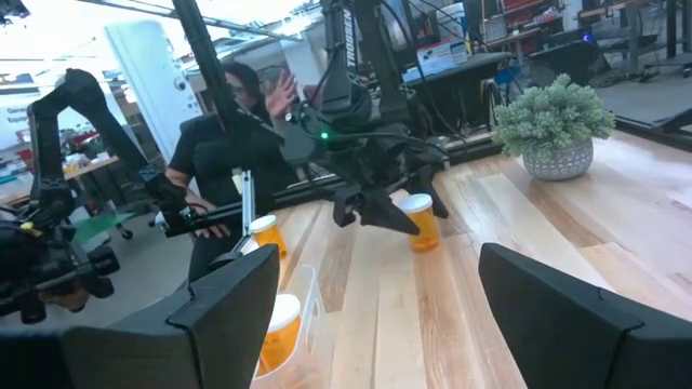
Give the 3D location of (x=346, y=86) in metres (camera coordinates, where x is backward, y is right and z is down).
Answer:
(-0.493, -0.002, -0.155)

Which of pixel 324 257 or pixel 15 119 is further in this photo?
pixel 15 119

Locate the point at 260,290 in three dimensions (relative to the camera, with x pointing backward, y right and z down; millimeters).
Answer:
(-88, -22, 23)

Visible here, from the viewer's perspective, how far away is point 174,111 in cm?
399.6

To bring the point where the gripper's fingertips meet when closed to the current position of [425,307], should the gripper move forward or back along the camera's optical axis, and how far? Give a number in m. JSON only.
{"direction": "forward", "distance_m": 0.253}

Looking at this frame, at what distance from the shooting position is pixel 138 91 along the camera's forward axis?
12.163ft

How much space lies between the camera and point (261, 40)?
429.2 centimetres

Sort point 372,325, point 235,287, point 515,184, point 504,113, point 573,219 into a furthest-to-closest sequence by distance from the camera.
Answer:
point 515,184 → point 504,113 → point 573,219 → point 372,325 → point 235,287

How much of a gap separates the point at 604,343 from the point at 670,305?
308 millimetres

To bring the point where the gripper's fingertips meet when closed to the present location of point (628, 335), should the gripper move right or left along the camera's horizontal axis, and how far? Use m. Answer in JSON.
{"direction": "right", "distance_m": 0.035}

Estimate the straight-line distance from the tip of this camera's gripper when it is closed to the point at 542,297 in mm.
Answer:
46

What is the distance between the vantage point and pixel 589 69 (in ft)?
13.013

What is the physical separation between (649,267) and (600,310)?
346mm

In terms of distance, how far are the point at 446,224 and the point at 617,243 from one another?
0.204 meters

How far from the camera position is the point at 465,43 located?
136.2cm

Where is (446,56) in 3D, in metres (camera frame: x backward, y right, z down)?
(-1.308, 0.368, -0.526)

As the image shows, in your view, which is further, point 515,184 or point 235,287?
point 515,184

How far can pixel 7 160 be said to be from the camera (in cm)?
296.3

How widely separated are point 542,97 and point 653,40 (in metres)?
4.509

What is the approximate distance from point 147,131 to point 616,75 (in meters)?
5.384

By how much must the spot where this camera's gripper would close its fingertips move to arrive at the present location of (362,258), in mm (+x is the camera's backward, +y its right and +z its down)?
(-382, 11, 67)

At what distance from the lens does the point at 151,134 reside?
400.8cm

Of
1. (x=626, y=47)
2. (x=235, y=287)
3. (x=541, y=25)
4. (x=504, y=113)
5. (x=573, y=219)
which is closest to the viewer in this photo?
(x=235, y=287)

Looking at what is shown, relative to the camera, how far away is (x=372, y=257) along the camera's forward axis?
0.487m

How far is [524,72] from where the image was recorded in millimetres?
4052

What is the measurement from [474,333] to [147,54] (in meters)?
4.425

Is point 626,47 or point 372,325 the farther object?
point 626,47
